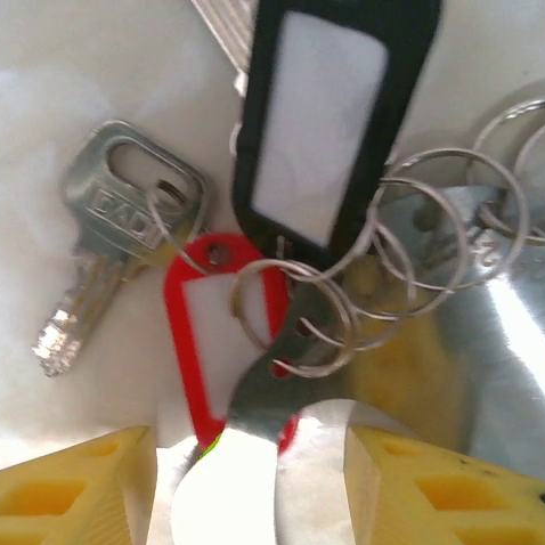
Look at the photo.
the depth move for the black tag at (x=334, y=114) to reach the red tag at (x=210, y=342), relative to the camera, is farther
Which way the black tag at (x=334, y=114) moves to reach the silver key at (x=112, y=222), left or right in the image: left.
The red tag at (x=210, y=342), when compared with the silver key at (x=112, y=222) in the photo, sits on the right.
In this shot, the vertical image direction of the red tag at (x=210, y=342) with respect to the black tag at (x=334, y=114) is down.
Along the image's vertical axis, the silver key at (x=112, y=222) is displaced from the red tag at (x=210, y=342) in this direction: up.
